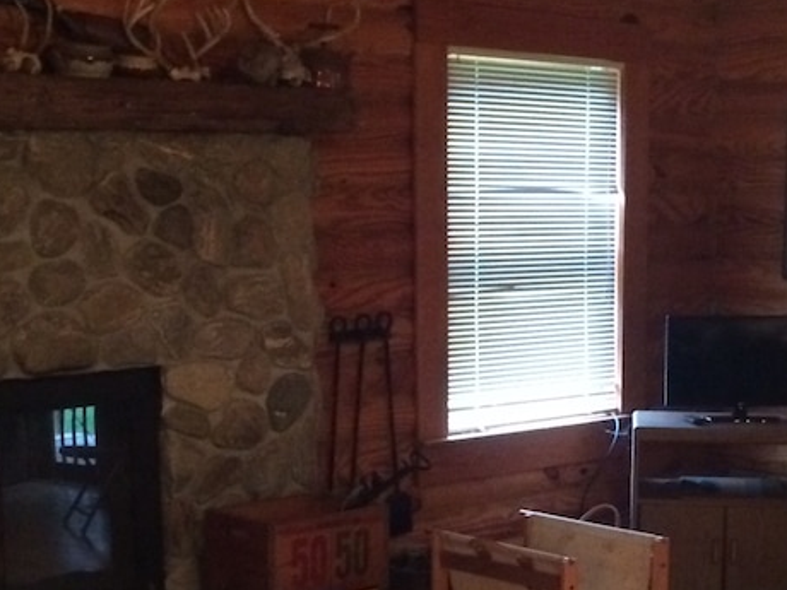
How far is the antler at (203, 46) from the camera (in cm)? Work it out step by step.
Opposite edges: (228, 7), (184, 81)
Physical size: about 24.4 cm
Size in pixels = sqrt((228 - 184)^2 + (81 - 7)^2) = 86 px
Focal length: about 1740 px
Distance = focal length * physical size / size in pixels = 1740 * 24.4 / 86 = 493.7 cm
